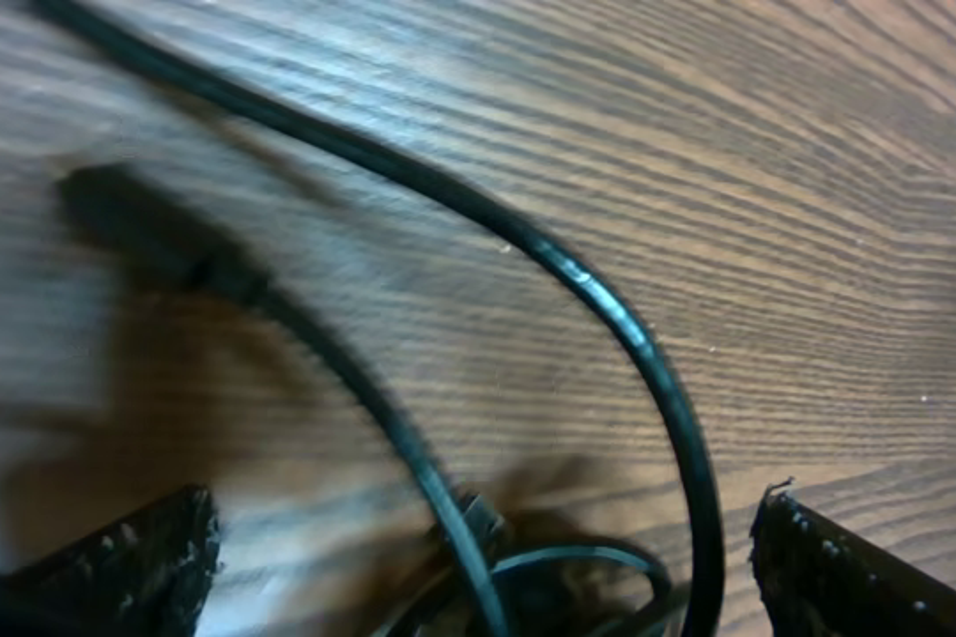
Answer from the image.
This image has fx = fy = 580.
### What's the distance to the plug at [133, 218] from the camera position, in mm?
90 millimeters

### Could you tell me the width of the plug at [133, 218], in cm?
1.1 centimeters

